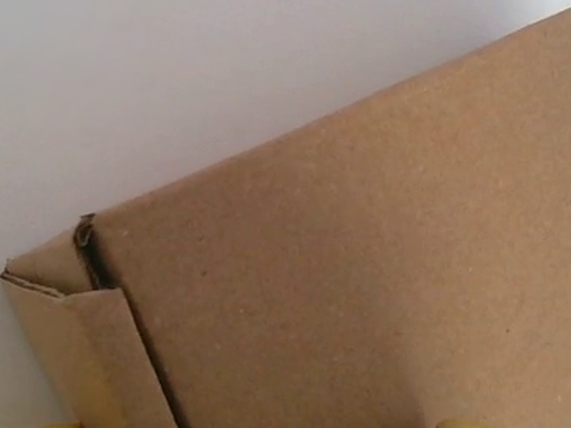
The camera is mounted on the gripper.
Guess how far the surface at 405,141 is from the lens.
9.7 cm
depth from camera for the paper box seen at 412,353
9.6 cm
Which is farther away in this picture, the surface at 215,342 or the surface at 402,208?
the surface at 402,208
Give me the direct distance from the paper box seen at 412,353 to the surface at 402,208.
2.3 cm
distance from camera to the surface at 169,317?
7.2 cm
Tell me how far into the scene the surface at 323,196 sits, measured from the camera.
8.7 cm
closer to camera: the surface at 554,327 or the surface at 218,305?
the surface at 218,305
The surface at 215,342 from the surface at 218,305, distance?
0.5 cm
